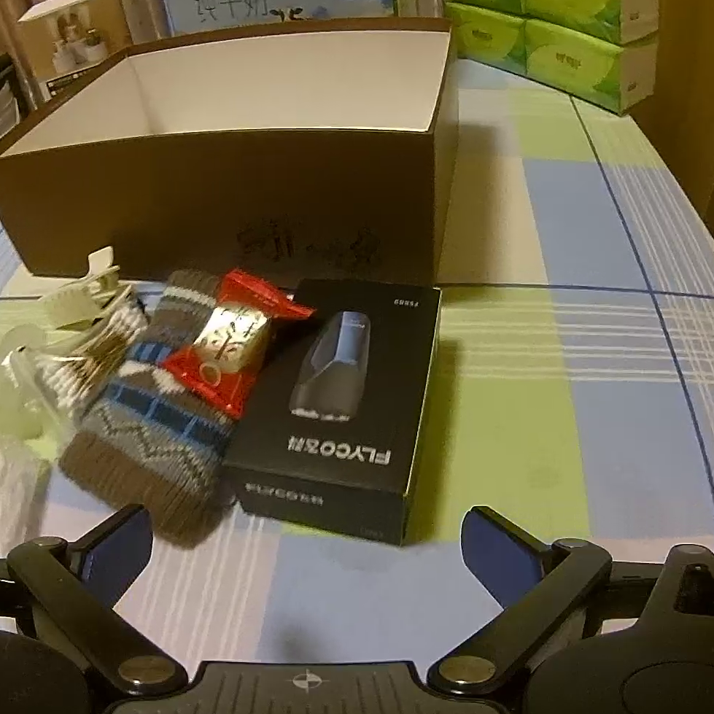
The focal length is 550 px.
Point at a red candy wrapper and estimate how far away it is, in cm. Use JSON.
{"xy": [220, 366], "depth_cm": 25.4}
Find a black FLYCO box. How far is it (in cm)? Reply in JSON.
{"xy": [321, 451], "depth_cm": 22.6}
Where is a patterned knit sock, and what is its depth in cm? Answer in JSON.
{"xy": [147, 445], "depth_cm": 25.5}
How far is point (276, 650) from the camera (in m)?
0.214
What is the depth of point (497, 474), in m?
0.253
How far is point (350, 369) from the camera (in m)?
0.253
